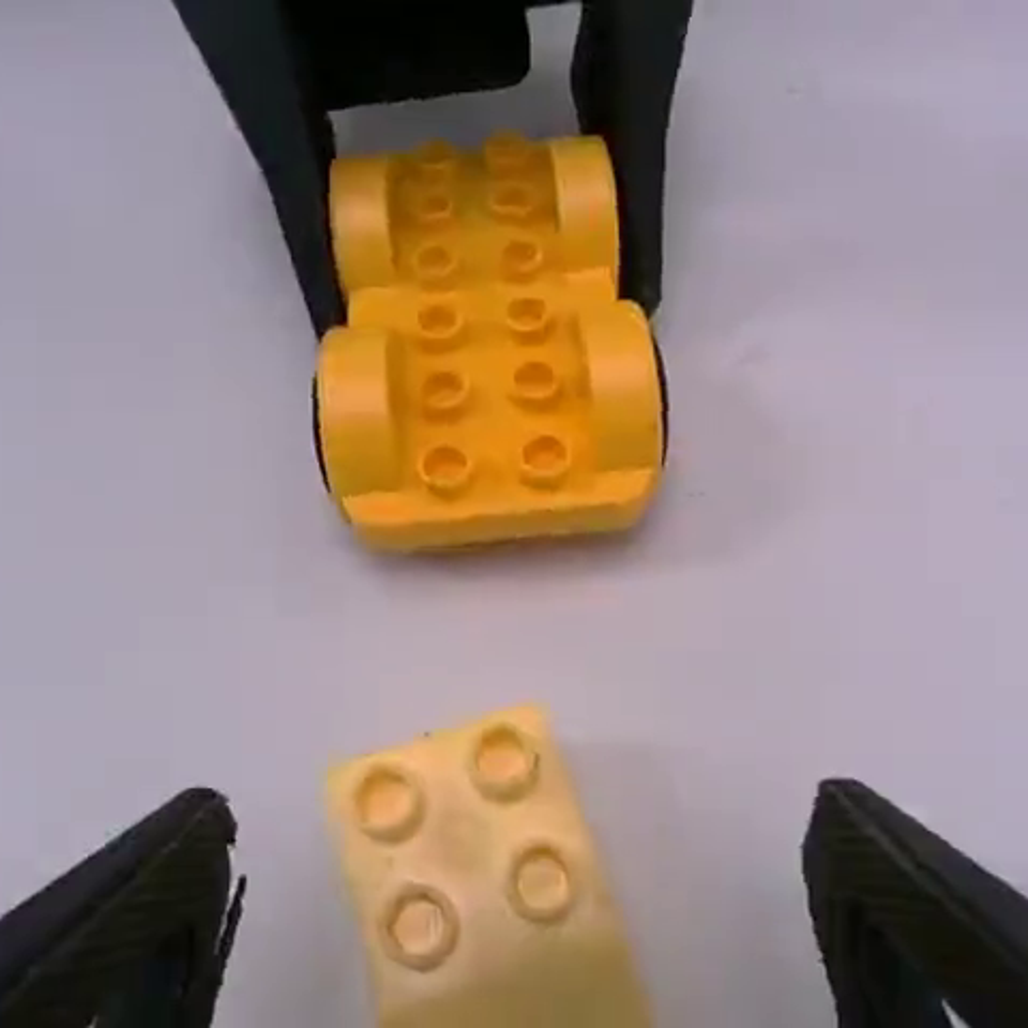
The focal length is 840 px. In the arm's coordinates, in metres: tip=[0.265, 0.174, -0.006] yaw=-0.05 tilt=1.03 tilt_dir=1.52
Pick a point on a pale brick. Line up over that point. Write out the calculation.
Pale brick: pixel (485, 898)
Going straight down, the gripper lands at: (526, 858)
Offset right in the image: about -0.005 m
Offset up in the image: about -0.004 m
Image right, in the arm's axes = (cos(yaw), sin(yaw)) = (cos(-0.05), sin(-0.05)) = (0.999, -0.050)
Image up, in the arm's axes = (-sin(yaw), cos(yaw)) = (0.050, 0.999)
Move = offset right * image right + offset up * image up = -0.005 * (0.999, -0.050) + (-0.004) * (0.050, 0.999) = (-0.005, -0.004) m
Goal = tip + move = (0.265, 0.174) + (-0.005, -0.004) = (0.260, 0.170) m
Distance to move = sqrt((-0.005)^2 + (-0.004)^2) = 0.006 m
Lined up before the move (within 0.02 m)? 0.006 < 0.02, so yes
